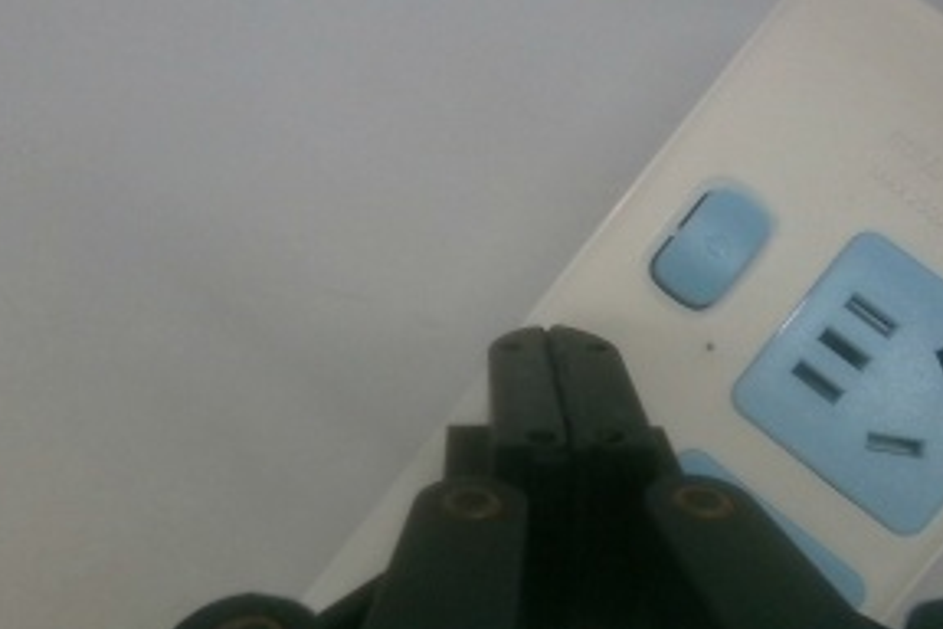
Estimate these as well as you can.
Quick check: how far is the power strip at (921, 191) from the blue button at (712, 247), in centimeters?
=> 3.3
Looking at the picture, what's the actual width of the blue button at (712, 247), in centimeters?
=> 1.2
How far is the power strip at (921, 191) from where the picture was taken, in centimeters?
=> 10.8
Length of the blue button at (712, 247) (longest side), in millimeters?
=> 20
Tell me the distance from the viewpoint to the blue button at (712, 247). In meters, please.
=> 0.111
